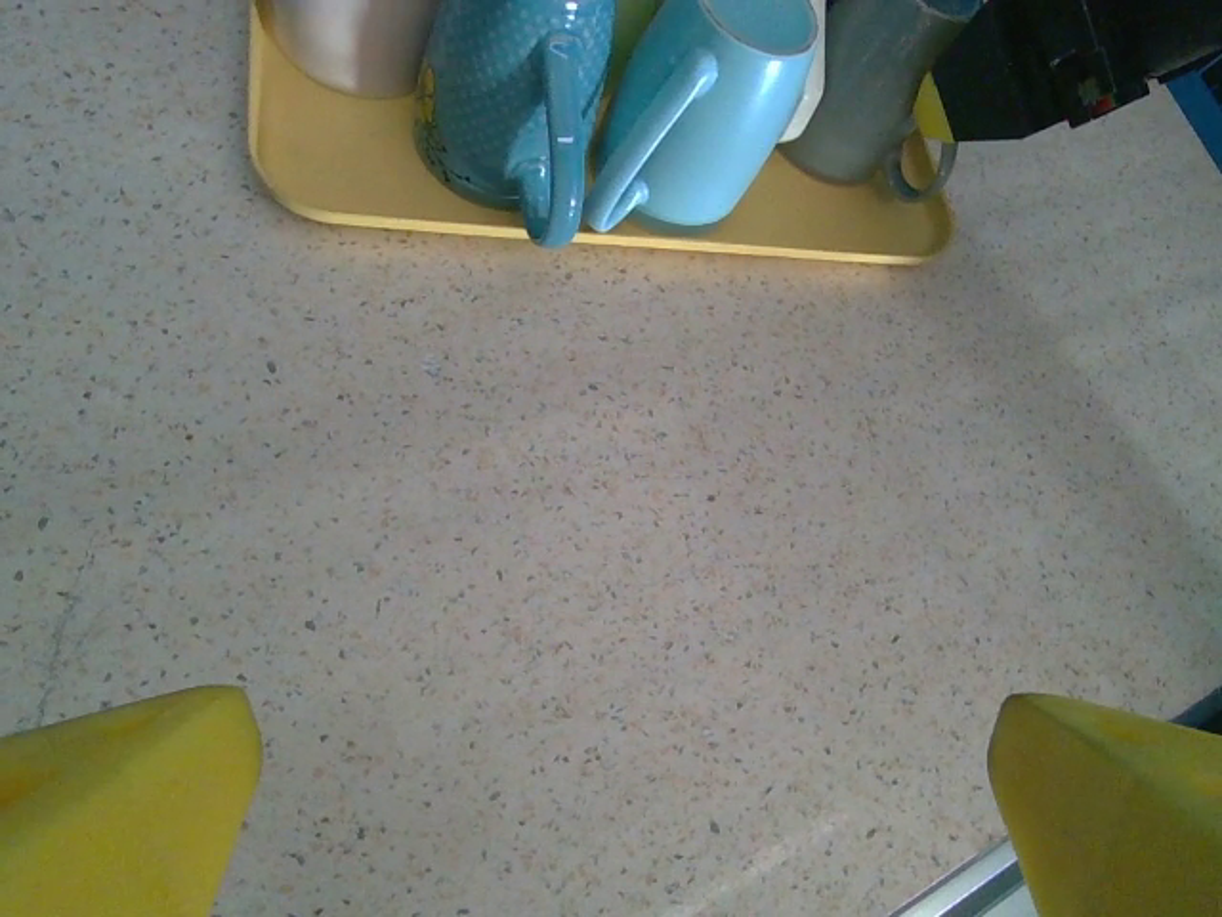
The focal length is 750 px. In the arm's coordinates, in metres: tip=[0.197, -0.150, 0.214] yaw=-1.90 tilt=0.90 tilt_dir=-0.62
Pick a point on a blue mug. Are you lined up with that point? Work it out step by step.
Blue mug: at (715, 77)
Going straight down, the gripper lands at: (435, 740)
Gap right in the image ≈ 0.075 m
Gap up in the image ≈ 0.248 m
Image right, in the arm's axes = (cos(yaw), sin(yaw)) = (cos(-1.90), sin(-1.90)) = (-0.323, -0.946)
Image up, in the arm's axes = (-sin(yaw), cos(yaw)) = (0.946, -0.323)
Move = gap right * image right + gap up * image up = 0.075 * (-0.323, -0.946) + 0.248 * (0.946, -0.323) = (0.210, -0.151) m
Goal = tip + move = (0.197, -0.150) + (0.210, -0.151) = (0.407, -0.301) m
Length of the move = sqrt(0.210^2 + (-0.151)^2) = 0.259 m
Lined up (within 0.02 m)? 0.259 >= 0.02, so no
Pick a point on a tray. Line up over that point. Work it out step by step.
Tray: at (333, 153)
Going straight down, the gripper lands at: (435, 740)
Gap right in the image ≈ -0.070 m
Gap up in the image ≈ 0.246 m
Image right, in the arm's axes = (cos(yaw), sin(yaw)) = (cos(-1.90), sin(-1.90)) = (-0.323, -0.946)
Image up, in the arm's axes = (-sin(yaw), cos(yaw)) = (0.946, -0.323)
Move = gap right * image right + gap up * image up = -0.070 * (-0.323, -0.946) + 0.246 * (0.946, -0.323) = (0.255, -0.013) m
Goal = tip + move = (0.197, -0.150) + (0.255, -0.013) = (0.452, -0.163) m
Length of the move = sqrt(0.255^2 + (-0.013)^2) = 0.255 m
Lined up already (within 0.02 m)? 0.255 >= 0.02, so no
